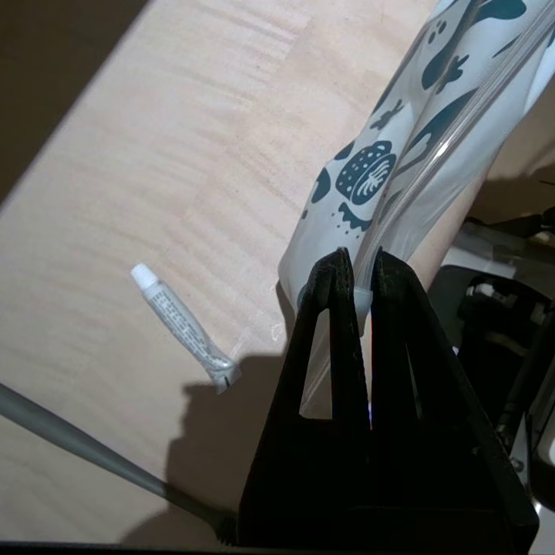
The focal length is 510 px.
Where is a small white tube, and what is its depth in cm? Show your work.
Location: (181, 327)
Edges: (137, 265), (232, 383)
Size in the image = √((232 − 137)² + (383 − 265)²) = 151 px
Actual size ≈ 7.3 cm
Distance from the camera = focal length × actual size ÷ size in the image = 510 × 7.3 ÷ 151 = 24.7 cm
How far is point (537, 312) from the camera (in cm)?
84.2
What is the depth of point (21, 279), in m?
0.242
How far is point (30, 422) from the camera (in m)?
0.233
